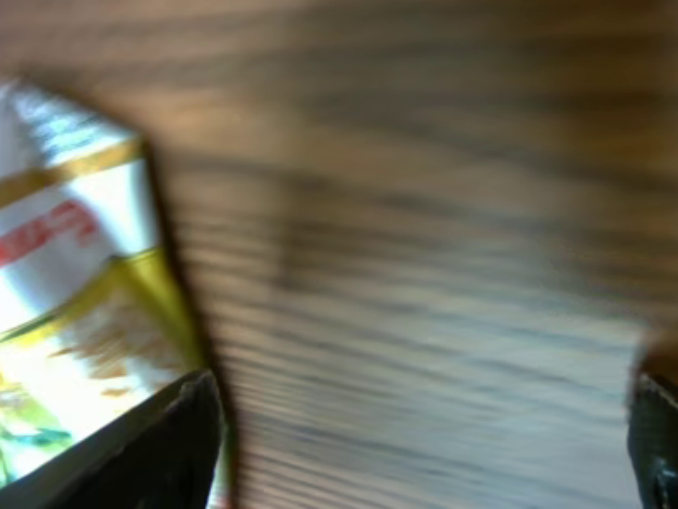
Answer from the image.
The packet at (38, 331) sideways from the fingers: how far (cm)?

left by 7.6 cm

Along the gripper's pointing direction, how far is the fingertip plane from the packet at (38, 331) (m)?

0.015 m

